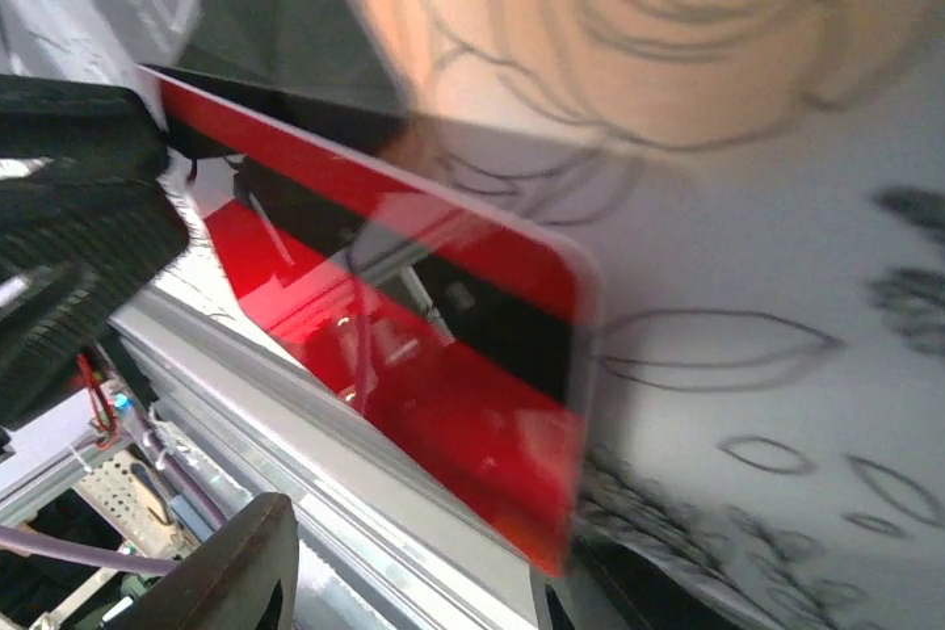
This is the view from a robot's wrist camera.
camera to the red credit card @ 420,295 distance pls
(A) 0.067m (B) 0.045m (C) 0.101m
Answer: A
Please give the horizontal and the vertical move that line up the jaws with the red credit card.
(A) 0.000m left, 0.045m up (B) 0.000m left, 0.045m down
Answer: A
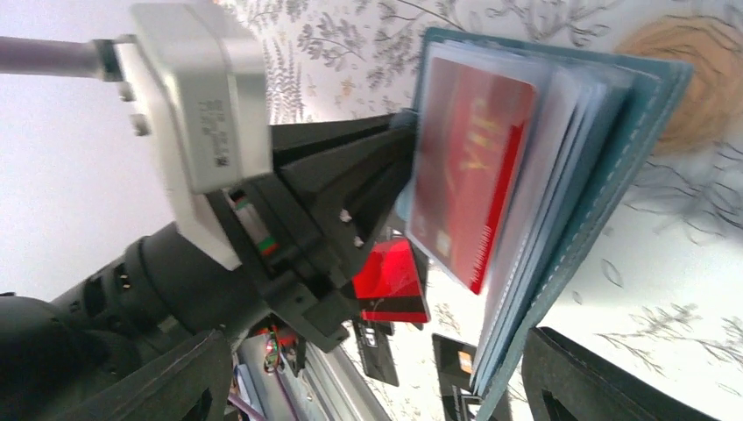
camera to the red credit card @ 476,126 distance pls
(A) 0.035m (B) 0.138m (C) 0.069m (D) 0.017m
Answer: B
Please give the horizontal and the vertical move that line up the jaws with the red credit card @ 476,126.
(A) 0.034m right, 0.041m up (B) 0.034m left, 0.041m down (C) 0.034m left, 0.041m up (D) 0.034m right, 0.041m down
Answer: A
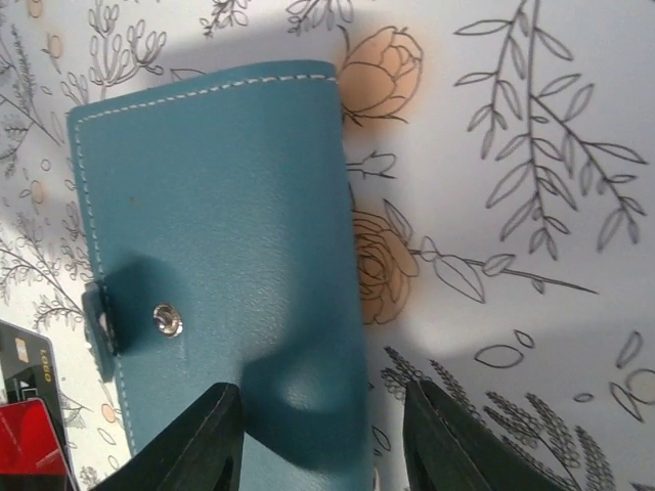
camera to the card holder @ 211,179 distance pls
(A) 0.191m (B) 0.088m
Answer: B
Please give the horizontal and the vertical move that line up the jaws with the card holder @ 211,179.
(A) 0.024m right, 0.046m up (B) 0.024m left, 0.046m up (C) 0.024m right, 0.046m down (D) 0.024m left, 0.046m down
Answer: B
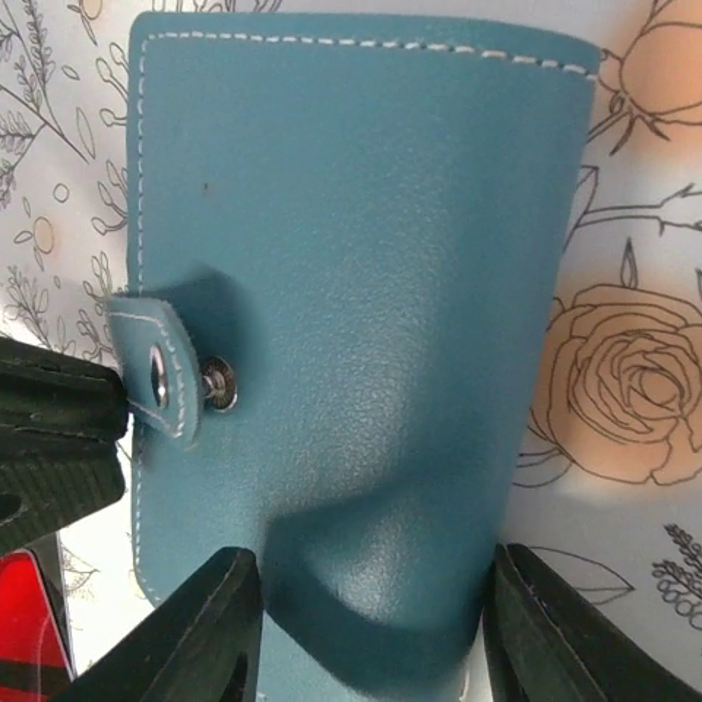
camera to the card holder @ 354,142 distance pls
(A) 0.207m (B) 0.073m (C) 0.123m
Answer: B
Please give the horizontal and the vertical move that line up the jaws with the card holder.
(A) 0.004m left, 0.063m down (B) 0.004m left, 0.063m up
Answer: B
